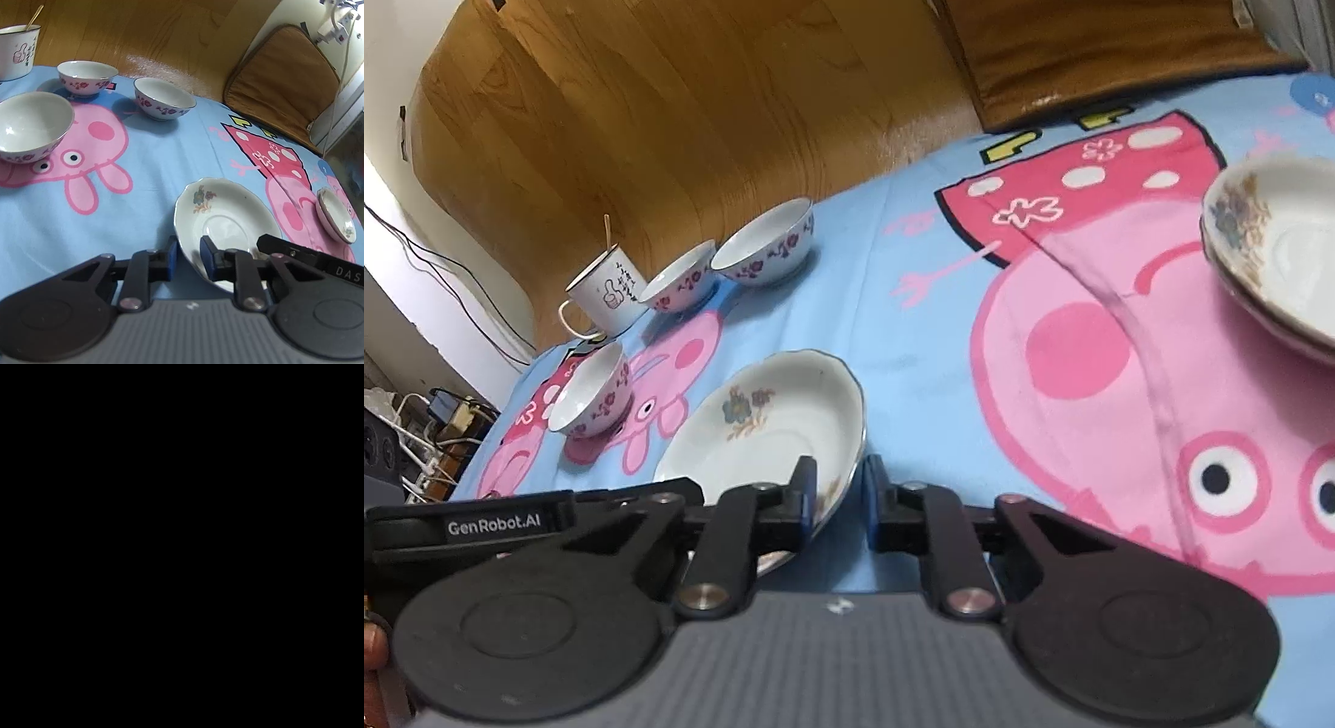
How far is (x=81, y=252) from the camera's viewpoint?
0.130 metres

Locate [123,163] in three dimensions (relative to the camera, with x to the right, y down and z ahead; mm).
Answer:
(-58, -19, 201)

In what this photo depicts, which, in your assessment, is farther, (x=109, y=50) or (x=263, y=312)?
(x=109, y=50)

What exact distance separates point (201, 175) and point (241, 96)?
34.6 cm

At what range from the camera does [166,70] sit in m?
0.409

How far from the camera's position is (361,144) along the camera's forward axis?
505 millimetres

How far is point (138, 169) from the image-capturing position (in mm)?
203

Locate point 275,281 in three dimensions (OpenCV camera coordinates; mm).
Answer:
(40, 43, 76)

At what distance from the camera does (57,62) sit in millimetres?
301

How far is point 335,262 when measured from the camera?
4.21 inches

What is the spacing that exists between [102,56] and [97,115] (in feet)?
0.675

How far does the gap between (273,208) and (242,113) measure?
0.873 feet

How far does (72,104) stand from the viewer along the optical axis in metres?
0.232

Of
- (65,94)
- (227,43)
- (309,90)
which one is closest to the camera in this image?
(65,94)

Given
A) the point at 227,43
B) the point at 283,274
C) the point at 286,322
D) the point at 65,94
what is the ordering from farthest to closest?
the point at 227,43 > the point at 65,94 > the point at 283,274 > the point at 286,322

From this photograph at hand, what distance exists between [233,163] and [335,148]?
592mm

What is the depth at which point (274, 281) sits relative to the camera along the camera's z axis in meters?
0.078

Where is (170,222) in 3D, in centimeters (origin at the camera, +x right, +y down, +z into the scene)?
(-1.0, 3.5, 17.8)

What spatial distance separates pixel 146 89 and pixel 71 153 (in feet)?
0.504

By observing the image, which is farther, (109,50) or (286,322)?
(109,50)

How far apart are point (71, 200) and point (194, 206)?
0.346ft

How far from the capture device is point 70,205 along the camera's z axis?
14.9 cm

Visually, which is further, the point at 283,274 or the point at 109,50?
the point at 109,50
